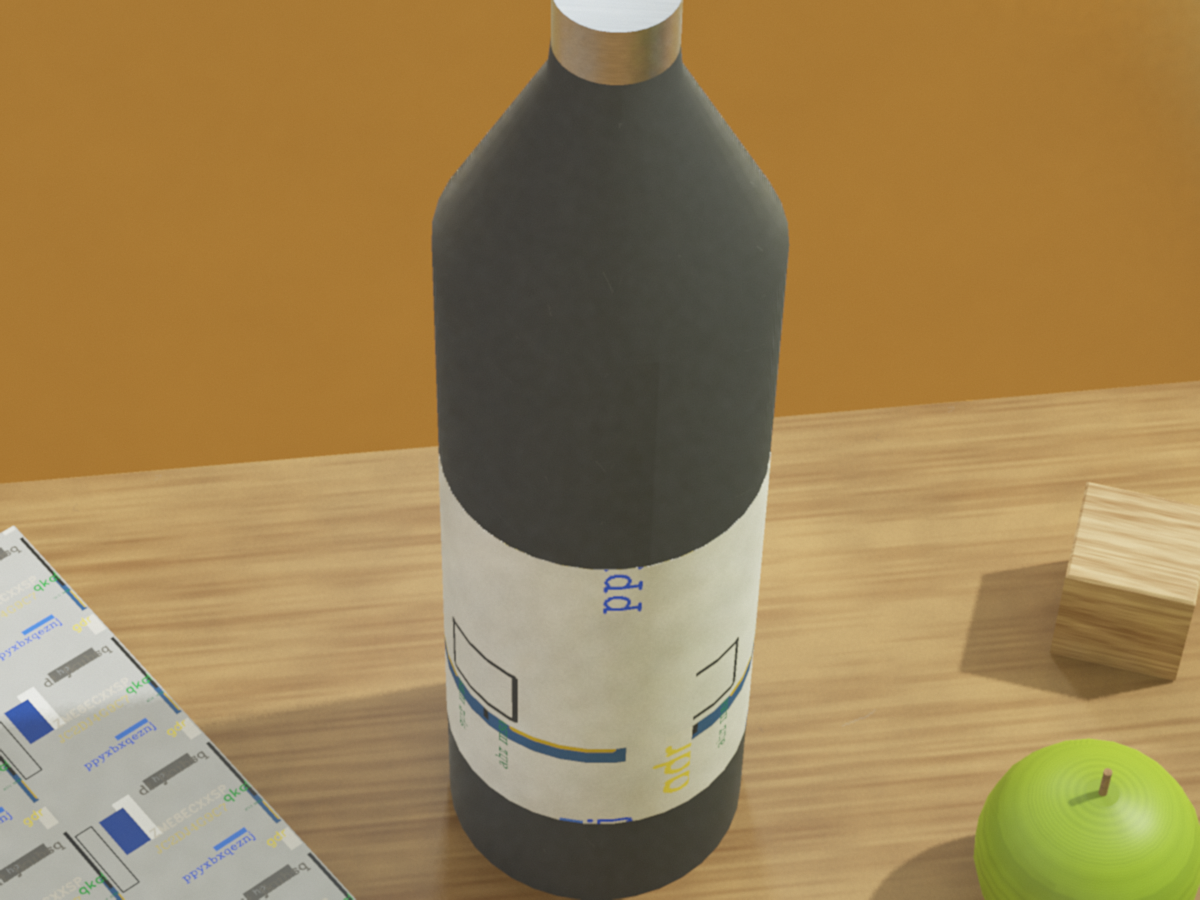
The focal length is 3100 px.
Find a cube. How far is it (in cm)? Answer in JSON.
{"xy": [1130, 582], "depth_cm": 94.0}
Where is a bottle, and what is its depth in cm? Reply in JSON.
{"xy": [604, 459], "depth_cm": 75.9}
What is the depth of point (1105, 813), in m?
0.860
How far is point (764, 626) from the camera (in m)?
0.976
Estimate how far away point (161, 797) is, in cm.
90.9
